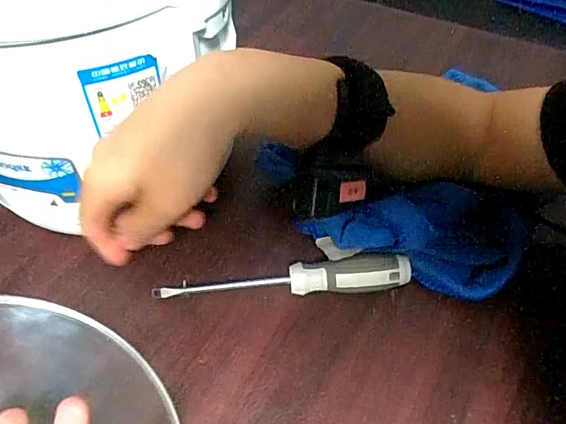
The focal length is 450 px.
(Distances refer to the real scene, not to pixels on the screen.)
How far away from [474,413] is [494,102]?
8.50 inches

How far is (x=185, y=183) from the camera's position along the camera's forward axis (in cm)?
22.8

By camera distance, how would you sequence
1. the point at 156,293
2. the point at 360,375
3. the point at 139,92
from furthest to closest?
the point at 156,293
the point at 360,375
the point at 139,92

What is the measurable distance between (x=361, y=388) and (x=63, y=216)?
241 millimetres

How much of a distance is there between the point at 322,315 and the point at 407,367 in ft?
0.221

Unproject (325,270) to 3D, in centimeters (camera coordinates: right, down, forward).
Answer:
(3.1, 4.3, 32.4)

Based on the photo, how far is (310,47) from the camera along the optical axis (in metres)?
0.615

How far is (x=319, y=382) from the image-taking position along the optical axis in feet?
0.968

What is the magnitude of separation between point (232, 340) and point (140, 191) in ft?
0.449

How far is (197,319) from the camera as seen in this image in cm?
32.9

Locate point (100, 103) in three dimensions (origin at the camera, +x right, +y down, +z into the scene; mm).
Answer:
(-106, -63, 263)

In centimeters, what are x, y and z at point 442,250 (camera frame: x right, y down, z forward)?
(12.0, 2.9, 33.8)

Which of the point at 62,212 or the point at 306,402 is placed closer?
the point at 306,402

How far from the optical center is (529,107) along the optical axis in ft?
1.069

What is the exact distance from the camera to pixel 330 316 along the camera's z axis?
0.325 meters

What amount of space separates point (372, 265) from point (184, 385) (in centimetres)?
15.2

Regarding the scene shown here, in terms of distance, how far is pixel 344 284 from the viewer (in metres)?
0.320

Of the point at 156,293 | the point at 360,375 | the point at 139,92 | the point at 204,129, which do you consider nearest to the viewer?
the point at 204,129

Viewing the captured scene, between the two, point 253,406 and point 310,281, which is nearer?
point 253,406

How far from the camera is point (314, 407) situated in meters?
0.284

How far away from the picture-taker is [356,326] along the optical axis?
0.321 metres

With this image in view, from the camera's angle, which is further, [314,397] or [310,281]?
[310,281]

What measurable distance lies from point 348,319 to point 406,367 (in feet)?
0.165
